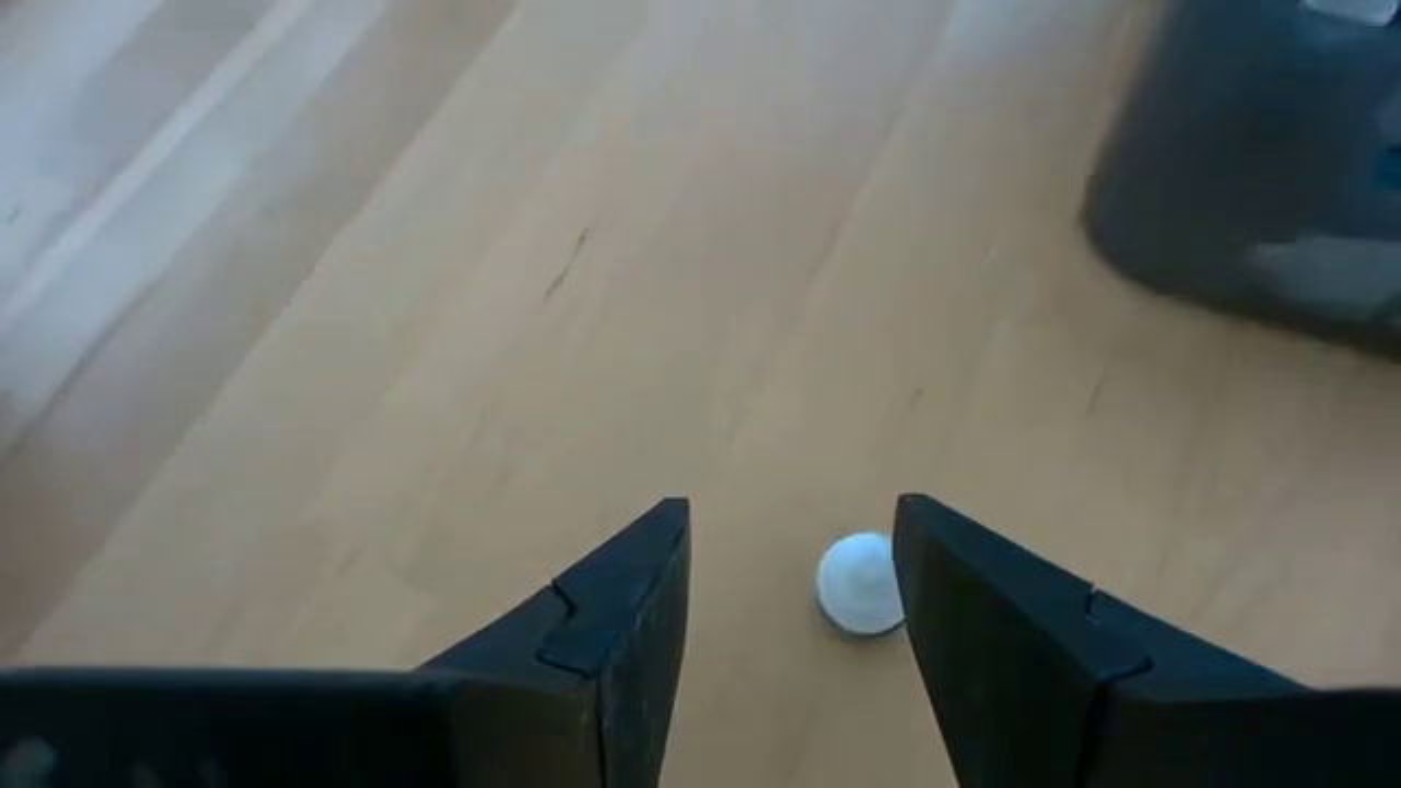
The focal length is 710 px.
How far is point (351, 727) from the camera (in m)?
0.035
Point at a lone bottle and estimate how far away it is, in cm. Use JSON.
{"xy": [861, 585], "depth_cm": 15.9}
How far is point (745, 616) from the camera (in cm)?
15.9
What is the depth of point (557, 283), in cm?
20.3
